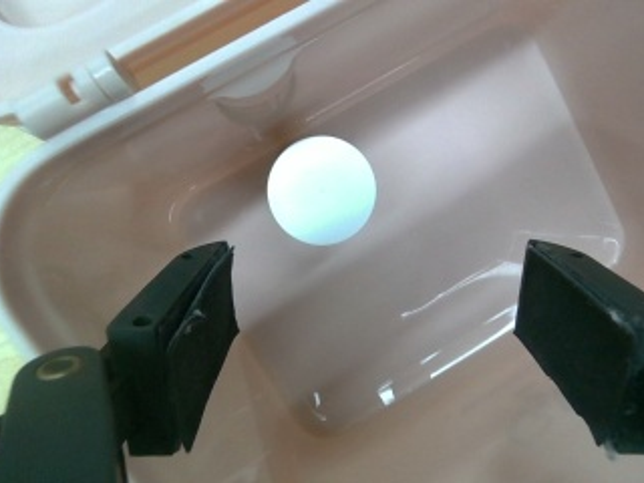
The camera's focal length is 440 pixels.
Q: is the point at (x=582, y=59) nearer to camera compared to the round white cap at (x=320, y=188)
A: No.
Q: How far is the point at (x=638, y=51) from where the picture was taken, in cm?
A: 17.6cm.
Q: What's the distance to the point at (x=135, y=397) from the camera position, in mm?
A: 70mm.
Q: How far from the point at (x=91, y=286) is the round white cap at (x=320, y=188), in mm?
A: 81mm.
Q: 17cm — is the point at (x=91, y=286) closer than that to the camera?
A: Yes.
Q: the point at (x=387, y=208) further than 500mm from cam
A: No.
